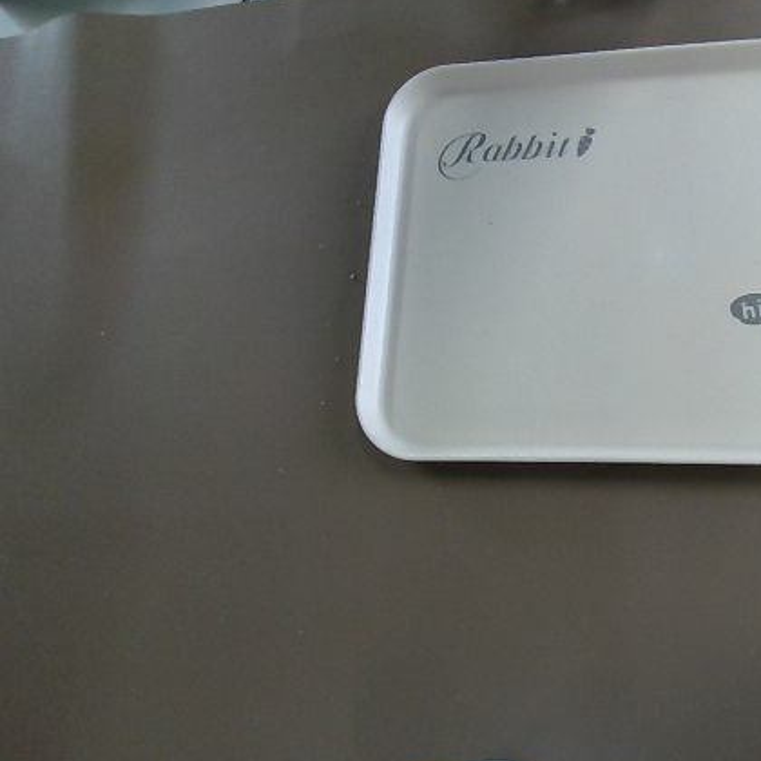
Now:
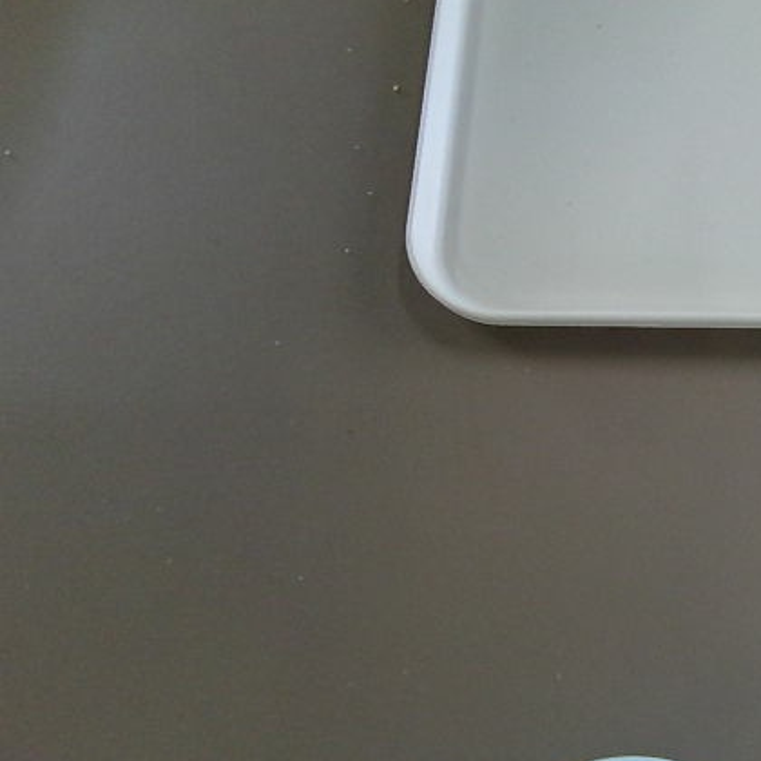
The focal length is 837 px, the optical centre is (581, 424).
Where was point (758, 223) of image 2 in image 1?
[595, 379]
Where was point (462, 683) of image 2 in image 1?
[397, 701]
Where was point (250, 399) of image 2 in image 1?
[264, 512]
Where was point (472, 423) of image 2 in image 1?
[403, 527]
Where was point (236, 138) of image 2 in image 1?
[248, 320]
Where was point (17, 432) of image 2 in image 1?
[123, 535]
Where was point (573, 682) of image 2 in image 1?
[464, 701]
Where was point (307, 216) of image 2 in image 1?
[295, 379]
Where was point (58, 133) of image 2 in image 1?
[133, 319]
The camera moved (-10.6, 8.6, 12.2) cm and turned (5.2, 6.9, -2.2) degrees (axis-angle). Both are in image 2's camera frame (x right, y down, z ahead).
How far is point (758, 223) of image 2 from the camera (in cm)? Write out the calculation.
In image 1: (595, 379)
Lens distortion: small
With the camera's turn undone = (595, 379) rotated by (-5.2, -6.9, 2.2) degrees = (494, 454)
Parallax in x = 494 − 758 = -264 px
Pixels from centre = 494 − 581 = -87 px
Depth = (focal length × move right − pixels from centre × move ahead) / parallax = (837 × (-10.6) − (-87) × 12.2) / (-264) = (-8872.2 − (-1061.4)) / (-264) = -7810.8 / (-264) = 29.6 cm
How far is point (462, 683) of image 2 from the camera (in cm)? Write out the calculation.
In image 1: (397, 701)
Lens distortion: small
With the camera's turn undone = (397, 701) rotated by (-5.2, -6.9, 2.2) degrees = (266, 790)
Parallax in x = 266 − 462 = -196 px
Pixels from centre = 266 − 581 = -315 px
Depth = (focal length × move right − pixels from centre × move ahead) / parallax = (837 × (-10.6) − (-315) × 12.2) / (-196) = (-8872.2 − (-3843)) / (-196) = -5029.2 / (-196) = 25.7 cm
